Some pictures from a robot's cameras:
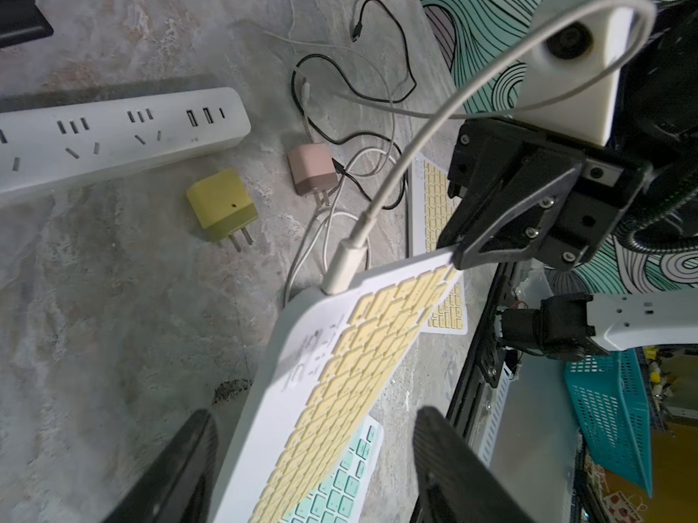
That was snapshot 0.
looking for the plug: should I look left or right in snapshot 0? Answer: Left
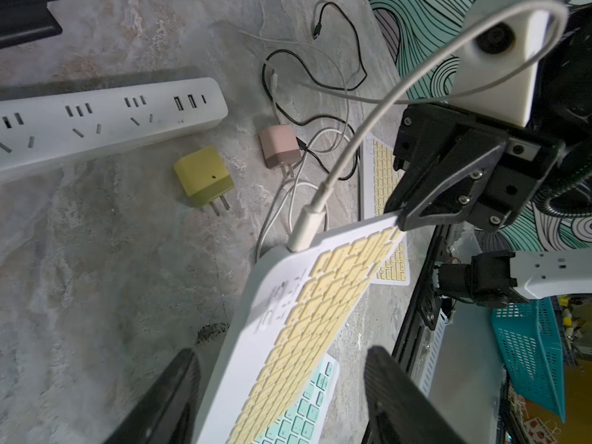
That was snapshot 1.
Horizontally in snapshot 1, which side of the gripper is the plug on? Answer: Left
